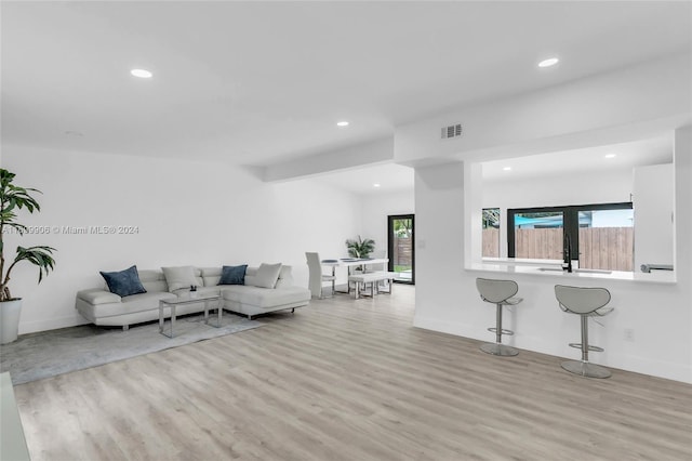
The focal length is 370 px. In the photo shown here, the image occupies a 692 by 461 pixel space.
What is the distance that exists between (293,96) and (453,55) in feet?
5.63

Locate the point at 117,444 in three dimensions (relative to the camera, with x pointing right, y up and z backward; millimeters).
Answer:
(-1537, -1436, -2465)

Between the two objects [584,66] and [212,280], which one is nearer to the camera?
[584,66]

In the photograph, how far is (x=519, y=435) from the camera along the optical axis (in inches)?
99.3

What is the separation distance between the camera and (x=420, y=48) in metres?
2.95

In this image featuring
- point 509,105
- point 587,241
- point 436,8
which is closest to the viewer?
point 436,8

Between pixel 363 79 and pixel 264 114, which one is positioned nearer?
pixel 363 79

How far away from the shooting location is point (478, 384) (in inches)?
133

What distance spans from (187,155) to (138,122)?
1970mm

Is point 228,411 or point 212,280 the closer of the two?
point 228,411

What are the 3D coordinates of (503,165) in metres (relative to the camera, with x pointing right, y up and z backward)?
(2.89, 1.20, -6.74)

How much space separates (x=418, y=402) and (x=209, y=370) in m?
2.17

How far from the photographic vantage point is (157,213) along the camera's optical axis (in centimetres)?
680

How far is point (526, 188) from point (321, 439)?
697cm

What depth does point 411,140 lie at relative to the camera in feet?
16.1

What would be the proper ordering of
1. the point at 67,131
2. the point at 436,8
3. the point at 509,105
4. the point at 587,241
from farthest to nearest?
the point at 587,241, the point at 67,131, the point at 509,105, the point at 436,8

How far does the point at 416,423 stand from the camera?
2.70 meters

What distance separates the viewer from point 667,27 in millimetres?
2693

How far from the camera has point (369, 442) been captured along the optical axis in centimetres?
247

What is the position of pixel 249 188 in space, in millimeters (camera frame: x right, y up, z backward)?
(-2149, 924, -8141)

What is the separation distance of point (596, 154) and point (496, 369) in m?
4.24

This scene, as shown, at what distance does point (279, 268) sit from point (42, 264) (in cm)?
343

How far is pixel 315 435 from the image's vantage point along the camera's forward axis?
256 cm
